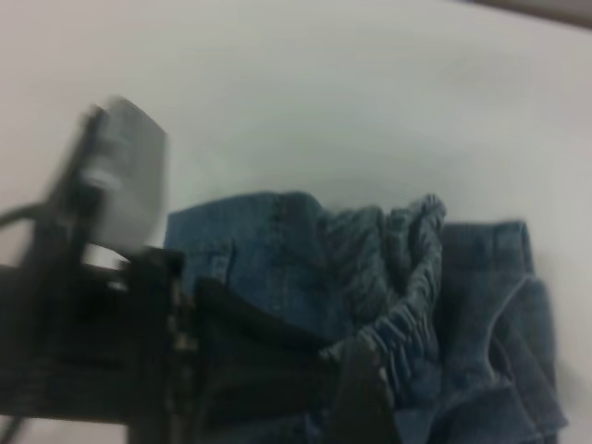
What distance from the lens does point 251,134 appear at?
18.29 inches

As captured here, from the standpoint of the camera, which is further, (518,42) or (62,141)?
(62,141)

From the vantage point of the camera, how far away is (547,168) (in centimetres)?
35.2

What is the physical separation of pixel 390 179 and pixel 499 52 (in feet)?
0.36

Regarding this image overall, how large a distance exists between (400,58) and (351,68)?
0.04 m

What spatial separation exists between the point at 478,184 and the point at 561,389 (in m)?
0.13

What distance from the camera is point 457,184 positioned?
375 millimetres

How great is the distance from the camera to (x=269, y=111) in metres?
0.46

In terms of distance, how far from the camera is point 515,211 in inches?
13.92

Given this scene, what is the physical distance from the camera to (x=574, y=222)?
13.26 inches

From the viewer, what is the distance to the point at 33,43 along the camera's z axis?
635 mm

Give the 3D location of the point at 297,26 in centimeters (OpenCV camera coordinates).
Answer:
(0.5, -16.6, 46.7)

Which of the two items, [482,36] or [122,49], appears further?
[122,49]

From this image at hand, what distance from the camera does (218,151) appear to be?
0.48 m

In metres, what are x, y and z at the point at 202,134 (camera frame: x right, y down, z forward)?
(-0.077, -0.080, 0.489)

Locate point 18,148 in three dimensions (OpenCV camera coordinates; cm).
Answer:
(-28.8, -8.3, 60.3)

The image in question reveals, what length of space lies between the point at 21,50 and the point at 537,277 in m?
0.59

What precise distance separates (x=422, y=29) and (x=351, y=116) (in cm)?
8.0

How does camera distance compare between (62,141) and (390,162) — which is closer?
(390,162)

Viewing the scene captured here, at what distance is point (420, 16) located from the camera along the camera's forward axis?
0.42 m

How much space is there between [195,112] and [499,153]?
0.26 meters
